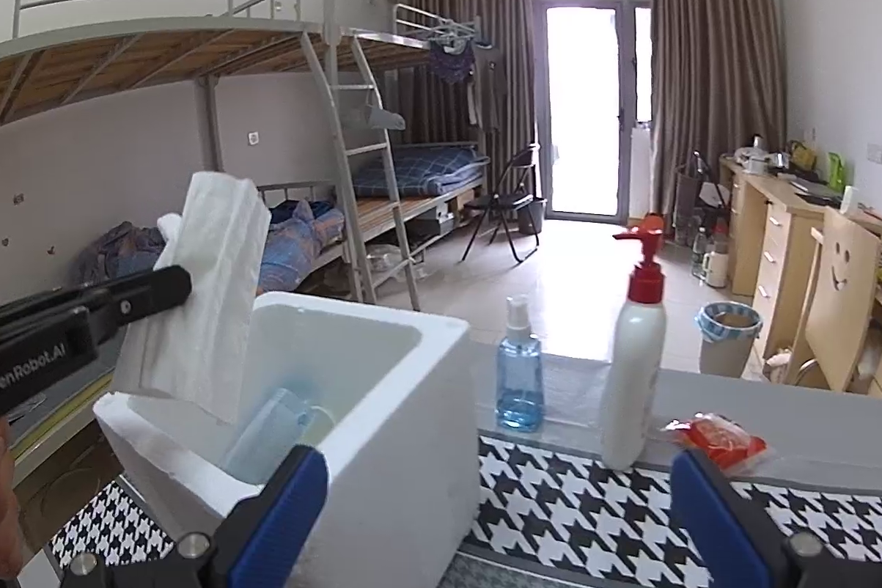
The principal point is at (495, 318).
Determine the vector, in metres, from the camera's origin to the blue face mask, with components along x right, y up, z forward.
[-0.165, -0.082, 0.301]
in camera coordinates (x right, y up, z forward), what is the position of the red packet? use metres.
[0.196, -0.099, 0.352]
